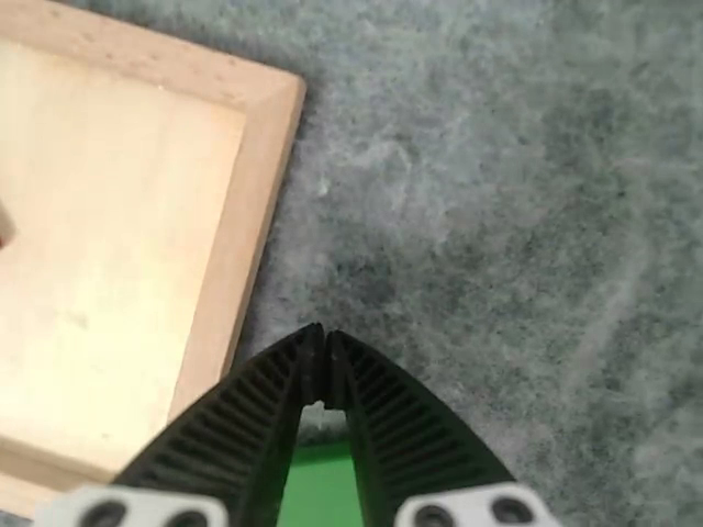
Of the two, the spot at column 595, row 376 and the spot at column 468, row 483, which is closest to the camera? -> The spot at column 468, row 483.
What's the distance to the spot at column 305, row 188 from the camera position, in cm? -> 11.7 cm.
From where this photo was taken, how far away is the spot at column 437, row 30, in cm? -> 11.2 cm.
I want to know how far the spot at column 354, row 33 is from the spot at column 595, row 376. Give it in cm. -> 9.9 cm.
Can you measure the spot at column 305, row 188 to the spot at column 562, row 428, in cm? -> 8.7 cm.
